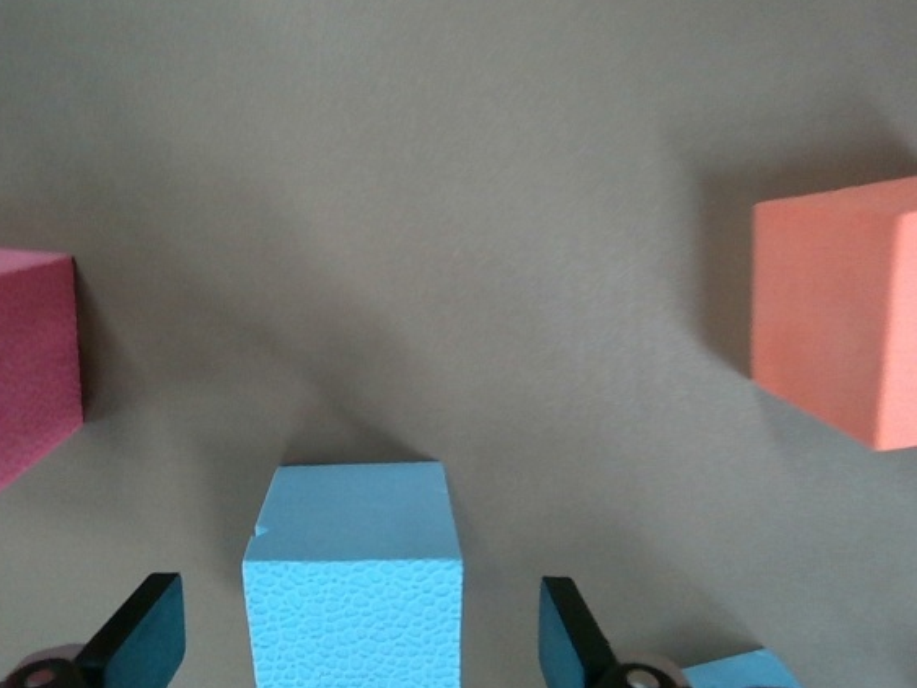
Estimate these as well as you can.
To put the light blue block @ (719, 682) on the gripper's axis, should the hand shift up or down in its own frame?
Move down.

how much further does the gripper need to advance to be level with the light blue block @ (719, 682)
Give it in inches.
Something like 2.9 in.

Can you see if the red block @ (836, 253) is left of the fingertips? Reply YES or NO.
NO

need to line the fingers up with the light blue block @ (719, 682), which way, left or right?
Going by the photo, right.

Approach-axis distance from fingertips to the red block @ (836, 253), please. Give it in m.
0.011 m.

